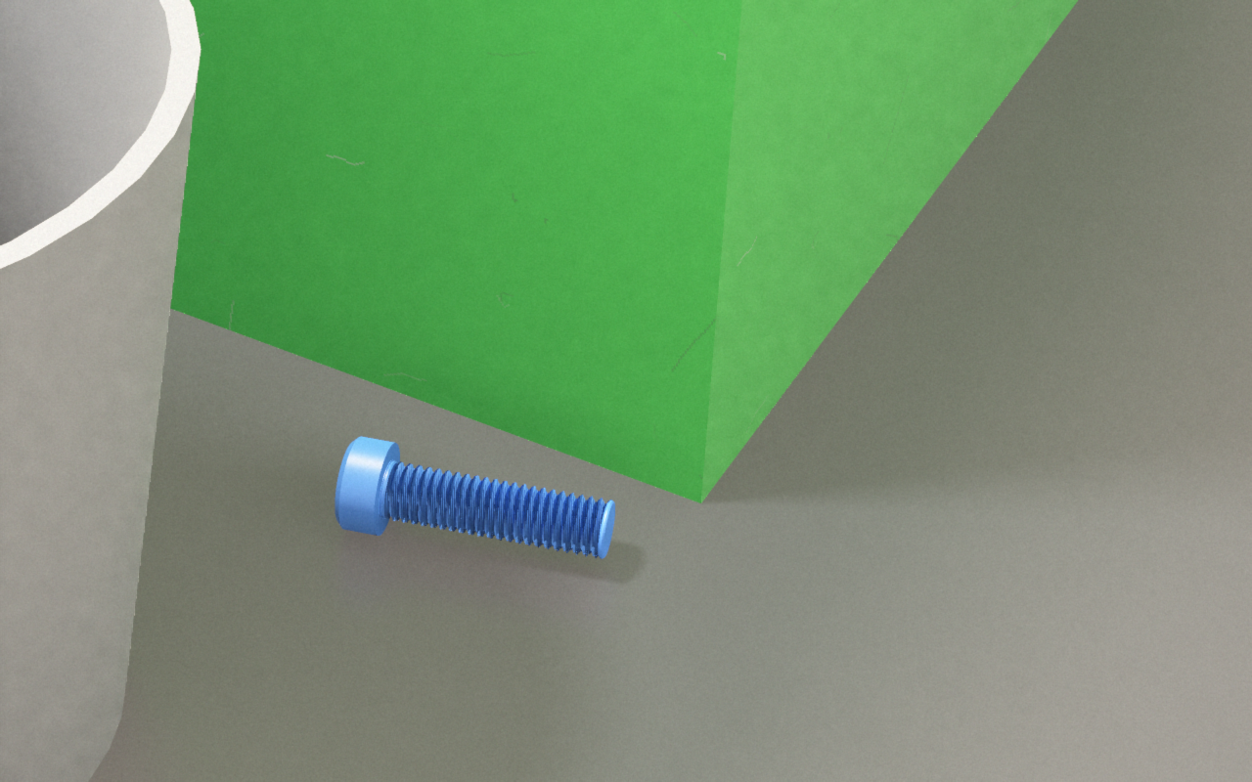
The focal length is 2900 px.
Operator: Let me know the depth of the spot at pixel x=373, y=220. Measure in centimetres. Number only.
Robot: 38.8
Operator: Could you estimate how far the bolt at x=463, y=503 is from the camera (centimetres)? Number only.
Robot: 37.4
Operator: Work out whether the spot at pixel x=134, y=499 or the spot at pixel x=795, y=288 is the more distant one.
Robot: spot at pixel x=795, y=288
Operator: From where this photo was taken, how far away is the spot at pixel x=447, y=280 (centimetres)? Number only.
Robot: 38.7
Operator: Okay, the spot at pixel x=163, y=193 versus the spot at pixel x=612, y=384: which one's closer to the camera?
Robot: spot at pixel x=163, y=193
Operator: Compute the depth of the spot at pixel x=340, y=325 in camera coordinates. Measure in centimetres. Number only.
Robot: 40.2
